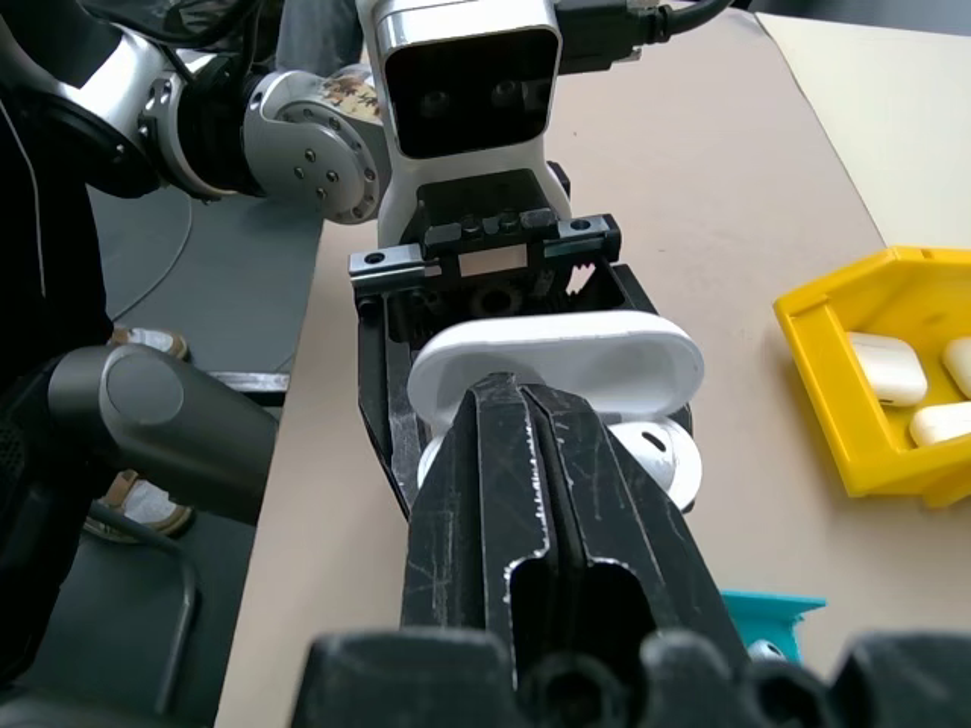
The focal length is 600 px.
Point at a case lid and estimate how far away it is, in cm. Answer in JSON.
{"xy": [562, 357], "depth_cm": 10.6}
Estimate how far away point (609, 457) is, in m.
0.07
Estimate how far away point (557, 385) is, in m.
0.11
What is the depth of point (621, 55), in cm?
15.2
